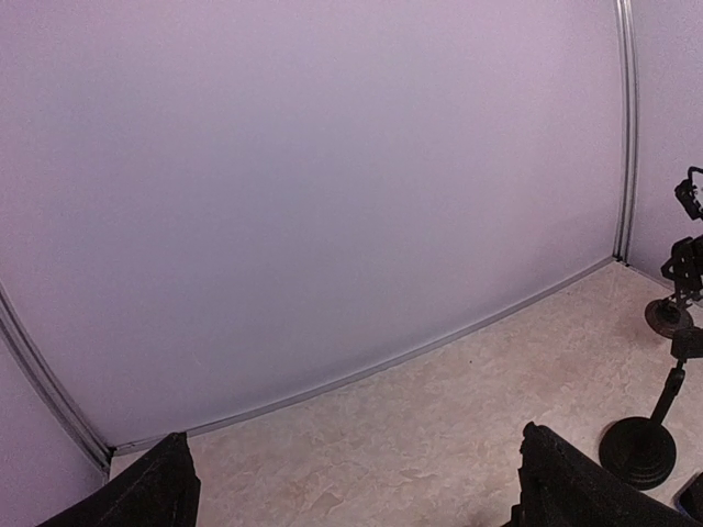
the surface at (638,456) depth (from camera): 347 millimeters
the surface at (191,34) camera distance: 377 millimeters
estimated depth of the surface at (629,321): 585 millimeters
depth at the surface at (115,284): 457 millimeters
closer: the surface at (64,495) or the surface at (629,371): the surface at (64,495)
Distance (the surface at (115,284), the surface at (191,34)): 336 millimeters
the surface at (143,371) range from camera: 517 millimeters
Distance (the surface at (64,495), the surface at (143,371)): 243 millimeters
